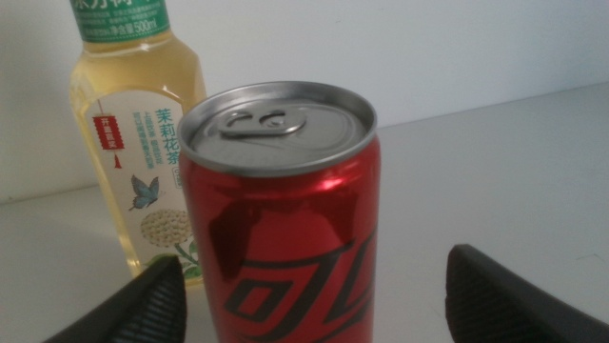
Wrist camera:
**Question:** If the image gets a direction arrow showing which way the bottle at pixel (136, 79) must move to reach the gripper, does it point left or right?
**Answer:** right

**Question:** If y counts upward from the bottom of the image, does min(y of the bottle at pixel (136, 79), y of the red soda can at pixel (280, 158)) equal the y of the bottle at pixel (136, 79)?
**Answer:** no

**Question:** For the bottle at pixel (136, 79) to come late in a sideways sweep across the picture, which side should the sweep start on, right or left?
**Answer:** right

